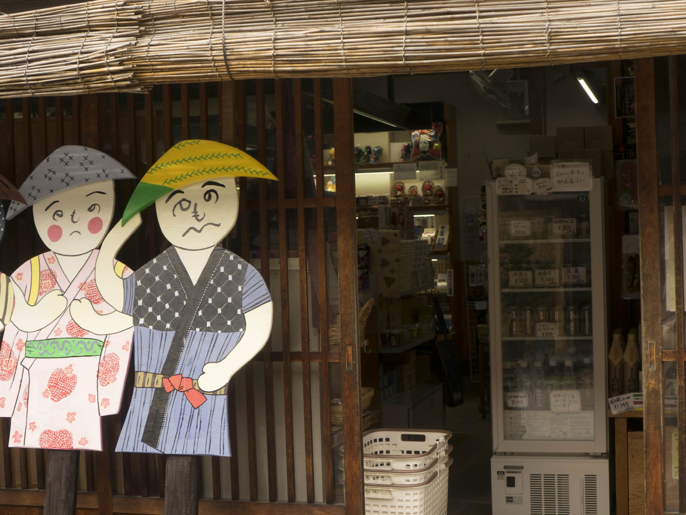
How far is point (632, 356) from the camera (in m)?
4.394
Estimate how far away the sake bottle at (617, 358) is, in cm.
444.3
